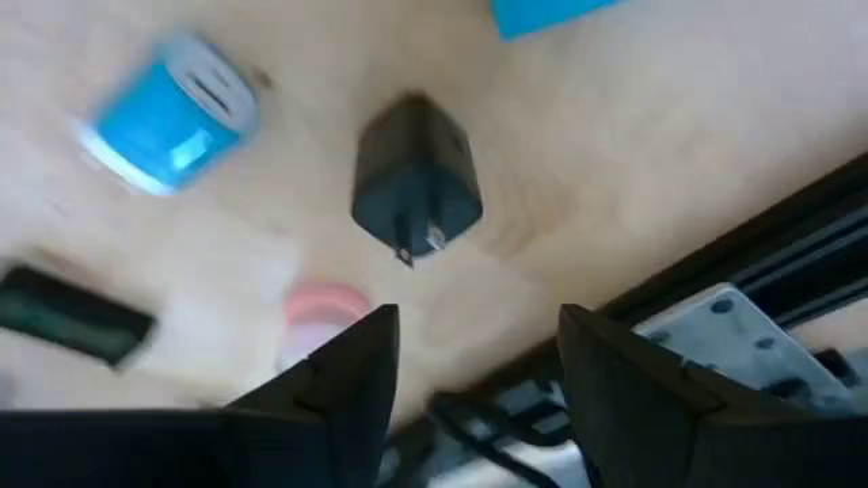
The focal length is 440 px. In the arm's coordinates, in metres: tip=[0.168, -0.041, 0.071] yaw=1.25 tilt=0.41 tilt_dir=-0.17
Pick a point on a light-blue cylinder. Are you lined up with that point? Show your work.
Light-blue cylinder: pixel (170, 115)
Where the gripper would land: (465, 227)
Offset right in the image: about -0.079 m
Offset up in the image: about 0.035 m
Image right, in the arm's axes = (cos(yaw), sin(yaw)) = (cos(1.25), sin(1.25)) = (0.315, 0.949)
Image up, in the arm's axes = (-sin(yaw), cos(yaw)) = (-0.949, 0.315)
Move = offset right * image right + offset up * image up = -0.079 * (0.315, 0.949) + 0.035 * (-0.949, 0.315) = (-0.058, -0.064) m
Goal = tip + move = (0.168, -0.041) + (-0.058, -0.064) = (0.110, -0.105) m
Length of the move = sqrt((-0.058)^2 + (-0.064)^2) = 0.086 m
Lined up (within 0.02 m)? 0.086 >= 0.02, so no
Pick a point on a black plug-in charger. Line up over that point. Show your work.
Black plug-in charger: pixel (414, 176)
Where the gripper would land: (465, 227)
Offset right in the image: about -0.015 m
Offset up in the image: about 0.021 m
Image right, in the arm's axes = (cos(yaw), sin(yaw)) = (cos(1.25), sin(1.25)) = (0.315, 0.949)
Image up, in the arm's axes = (-sin(yaw), cos(yaw)) = (-0.949, 0.315)
Move = offset right * image right + offset up * image up = -0.015 * (0.315, 0.949) + 0.021 * (-0.949, 0.315) = (-0.025, -0.008) m
Goal = tip + move = (0.168, -0.041) + (-0.025, -0.008) = (0.143, -0.049) m
Length of the move = sqrt((-0.025)^2 + (-0.008)^2) = 0.026 m
Lined up before the move (within 0.02 m)? 0.026 >= 0.02, so no
